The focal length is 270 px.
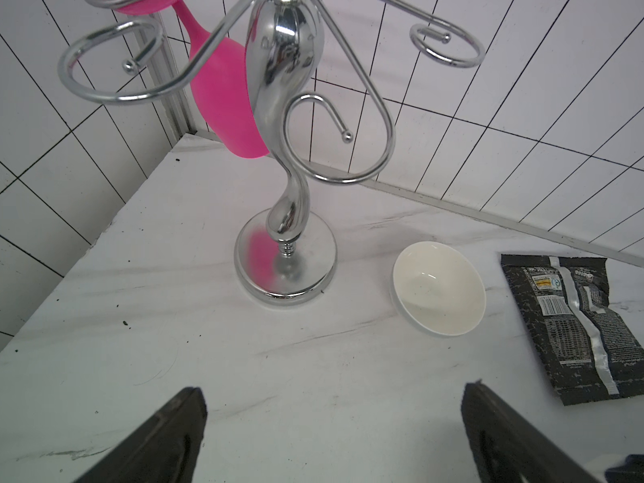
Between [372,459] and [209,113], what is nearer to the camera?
[209,113]

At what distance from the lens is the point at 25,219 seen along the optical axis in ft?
1.061

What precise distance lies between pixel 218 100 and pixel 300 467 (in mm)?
346

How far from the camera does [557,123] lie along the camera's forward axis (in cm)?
36.9

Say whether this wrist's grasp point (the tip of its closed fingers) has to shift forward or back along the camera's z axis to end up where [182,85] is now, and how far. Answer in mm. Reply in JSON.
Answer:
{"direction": "forward", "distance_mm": 19}

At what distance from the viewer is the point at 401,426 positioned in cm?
30.7

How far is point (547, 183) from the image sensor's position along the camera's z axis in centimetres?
43.6

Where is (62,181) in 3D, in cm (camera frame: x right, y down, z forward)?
(-33.3, -7.2, 35.4)

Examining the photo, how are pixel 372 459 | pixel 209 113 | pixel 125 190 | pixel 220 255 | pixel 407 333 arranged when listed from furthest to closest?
pixel 125 190 → pixel 220 255 → pixel 407 333 → pixel 372 459 → pixel 209 113

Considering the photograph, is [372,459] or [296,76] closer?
[296,76]

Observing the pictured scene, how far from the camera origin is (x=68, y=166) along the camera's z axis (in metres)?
0.357

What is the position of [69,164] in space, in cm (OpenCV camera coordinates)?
(-32.7, -9.4, 35.8)

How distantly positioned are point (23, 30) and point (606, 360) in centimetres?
77.3

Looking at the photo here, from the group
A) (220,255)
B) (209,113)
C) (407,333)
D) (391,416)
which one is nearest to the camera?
(209,113)

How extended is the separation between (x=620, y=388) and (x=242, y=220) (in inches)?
22.01

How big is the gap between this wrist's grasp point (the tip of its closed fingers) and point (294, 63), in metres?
0.181

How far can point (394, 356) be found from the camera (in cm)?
34.6

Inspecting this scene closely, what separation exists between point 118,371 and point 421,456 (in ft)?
1.141

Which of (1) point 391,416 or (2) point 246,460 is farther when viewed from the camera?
(1) point 391,416

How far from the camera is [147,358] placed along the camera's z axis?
315 millimetres

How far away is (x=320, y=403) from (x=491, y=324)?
0.260 m

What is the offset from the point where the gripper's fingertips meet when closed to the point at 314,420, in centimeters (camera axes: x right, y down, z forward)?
(-1.0, 13.6, 20.6)

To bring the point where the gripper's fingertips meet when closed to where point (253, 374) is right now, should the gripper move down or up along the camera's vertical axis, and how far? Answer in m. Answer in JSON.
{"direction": "down", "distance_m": 0.096}

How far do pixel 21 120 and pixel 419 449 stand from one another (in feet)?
1.799

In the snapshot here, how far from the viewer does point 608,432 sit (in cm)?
32.5

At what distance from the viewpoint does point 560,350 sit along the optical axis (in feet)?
1.179

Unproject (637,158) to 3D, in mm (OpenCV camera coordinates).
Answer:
(444, -110, 372)
